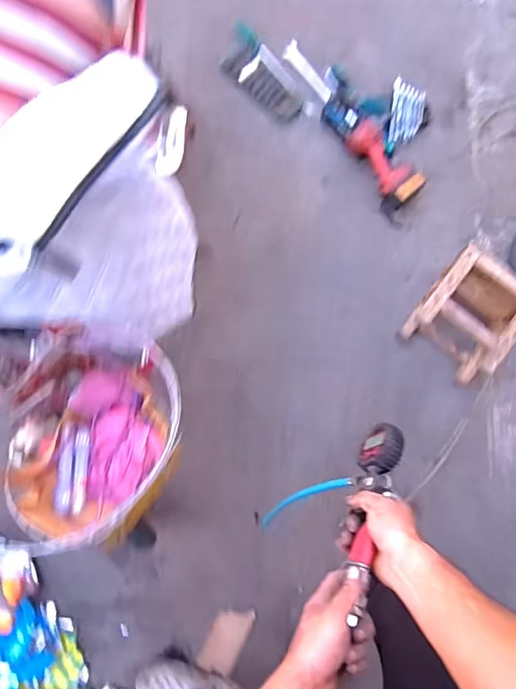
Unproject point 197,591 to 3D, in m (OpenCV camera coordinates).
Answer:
(-0.156, 0.651, 1.346)

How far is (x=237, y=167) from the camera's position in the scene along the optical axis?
1.659 metres

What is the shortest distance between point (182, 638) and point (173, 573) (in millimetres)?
165

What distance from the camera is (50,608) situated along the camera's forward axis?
4.369 ft

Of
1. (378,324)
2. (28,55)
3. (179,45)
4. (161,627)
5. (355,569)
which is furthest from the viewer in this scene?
(179,45)

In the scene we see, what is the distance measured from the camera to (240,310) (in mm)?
1406

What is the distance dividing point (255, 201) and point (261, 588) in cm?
110.1

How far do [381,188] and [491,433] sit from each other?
783 millimetres

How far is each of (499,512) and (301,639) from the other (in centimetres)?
111.2

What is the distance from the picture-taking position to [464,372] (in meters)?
1.471

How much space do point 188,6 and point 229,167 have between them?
0.522 m

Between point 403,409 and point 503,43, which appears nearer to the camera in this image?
point 403,409

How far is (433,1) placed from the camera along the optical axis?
1800 mm

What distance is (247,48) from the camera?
1.722 metres

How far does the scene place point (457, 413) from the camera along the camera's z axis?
1.456 meters

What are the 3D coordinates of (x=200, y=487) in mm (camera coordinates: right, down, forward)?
(-149, 386, 1392)

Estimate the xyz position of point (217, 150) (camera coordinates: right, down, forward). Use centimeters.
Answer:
(-11.4, -57.3, 167.0)

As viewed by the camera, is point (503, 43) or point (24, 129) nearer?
point (24, 129)

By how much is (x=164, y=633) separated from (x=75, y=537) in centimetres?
76.6

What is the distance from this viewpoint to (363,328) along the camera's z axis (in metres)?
1.503

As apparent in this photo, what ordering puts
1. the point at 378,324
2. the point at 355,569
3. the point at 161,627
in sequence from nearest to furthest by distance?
the point at 355,569 → the point at 161,627 → the point at 378,324

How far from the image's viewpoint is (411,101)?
5.387 ft
